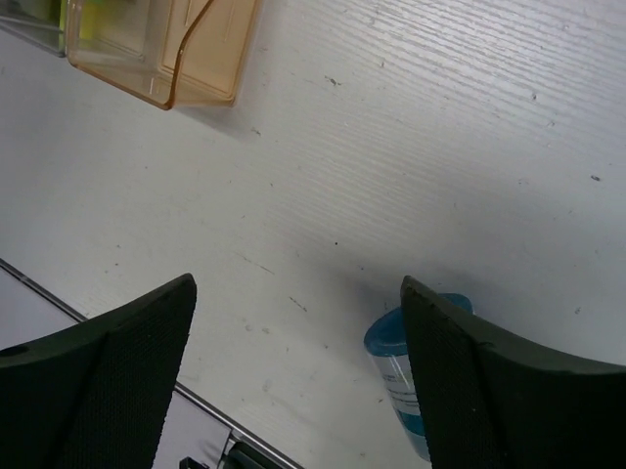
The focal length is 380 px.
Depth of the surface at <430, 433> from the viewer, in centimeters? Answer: It's about 11.3cm away.
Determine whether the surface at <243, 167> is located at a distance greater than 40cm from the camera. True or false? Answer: False
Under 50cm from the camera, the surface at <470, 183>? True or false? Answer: True
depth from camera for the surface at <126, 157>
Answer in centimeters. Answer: I'd say 31.0cm.
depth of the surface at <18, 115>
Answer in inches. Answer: Somewhere near 13.7in.
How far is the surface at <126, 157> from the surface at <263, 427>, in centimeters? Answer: It's about 25.7cm.
